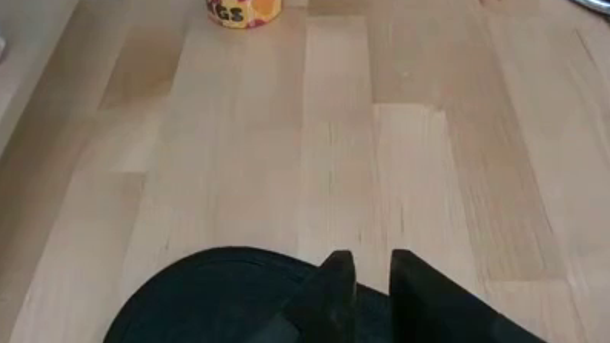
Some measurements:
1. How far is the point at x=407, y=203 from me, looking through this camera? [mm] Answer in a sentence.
The point at x=407, y=203 sits 285mm from the camera.
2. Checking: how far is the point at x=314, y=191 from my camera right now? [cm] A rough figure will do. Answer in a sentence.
From where the picture was taken, the point at x=314, y=191 is about 29cm away.
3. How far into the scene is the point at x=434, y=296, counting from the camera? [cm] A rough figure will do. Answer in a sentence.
The distance from the camera to the point at x=434, y=296 is 8cm.
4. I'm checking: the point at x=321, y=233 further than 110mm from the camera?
yes
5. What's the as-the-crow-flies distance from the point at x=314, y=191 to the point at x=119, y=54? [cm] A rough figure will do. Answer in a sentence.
The direct distance between the point at x=314, y=191 and the point at x=119, y=54 works out to 20cm.
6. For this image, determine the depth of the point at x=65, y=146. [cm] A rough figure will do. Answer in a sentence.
From the lens, the point at x=65, y=146 is about 32cm away.
